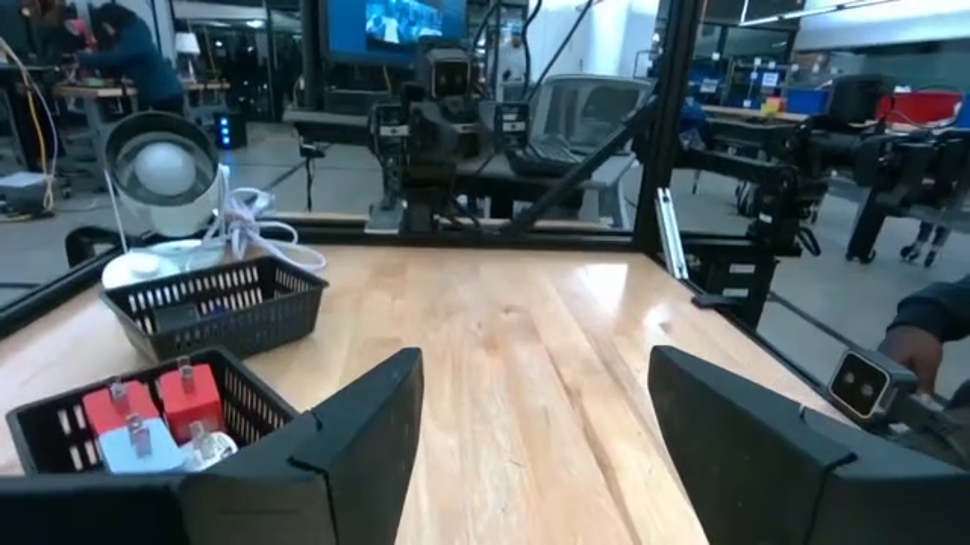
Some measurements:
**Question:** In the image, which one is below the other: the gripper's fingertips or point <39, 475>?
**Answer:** Point <39, 475>

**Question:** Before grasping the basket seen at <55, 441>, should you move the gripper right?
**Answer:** No

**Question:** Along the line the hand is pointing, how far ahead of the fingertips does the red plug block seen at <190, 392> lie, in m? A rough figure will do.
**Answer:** 0.15 metres

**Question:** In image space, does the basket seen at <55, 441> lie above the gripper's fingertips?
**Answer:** No

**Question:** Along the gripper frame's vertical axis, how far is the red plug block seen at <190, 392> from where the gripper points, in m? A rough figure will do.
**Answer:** Down 0.11 metres

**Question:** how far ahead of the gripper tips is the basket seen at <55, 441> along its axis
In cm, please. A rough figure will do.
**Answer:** 13 centimetres

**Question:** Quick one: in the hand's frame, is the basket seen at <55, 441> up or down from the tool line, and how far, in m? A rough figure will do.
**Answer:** Down 0.13 metres

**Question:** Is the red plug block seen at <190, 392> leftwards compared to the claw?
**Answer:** Yes

